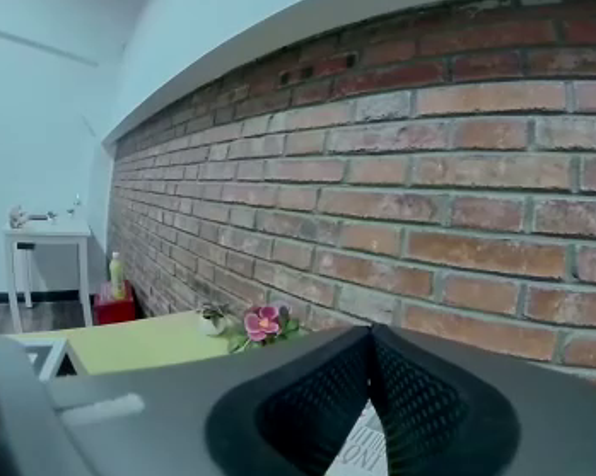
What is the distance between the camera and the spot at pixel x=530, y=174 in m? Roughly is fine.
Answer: The spot at pixel x=530, y=174 sits about 0.24 m away.
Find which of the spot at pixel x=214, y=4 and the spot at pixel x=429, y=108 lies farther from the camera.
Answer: Looks like the spot at pixel x=214, y=4.
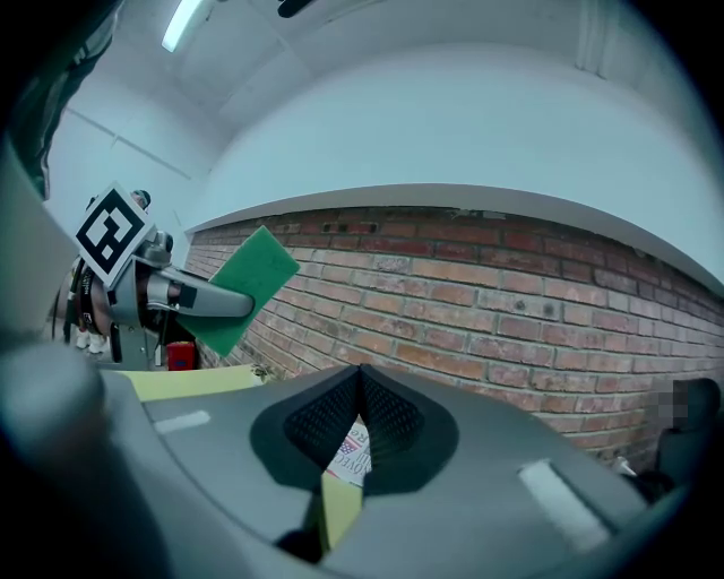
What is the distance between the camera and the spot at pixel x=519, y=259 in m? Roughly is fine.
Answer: The spot at pixel x=519, y=259 sits about 0.35 m away.
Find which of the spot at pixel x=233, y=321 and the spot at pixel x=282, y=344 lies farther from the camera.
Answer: Looks like the spot at pixel x=282, y=344.
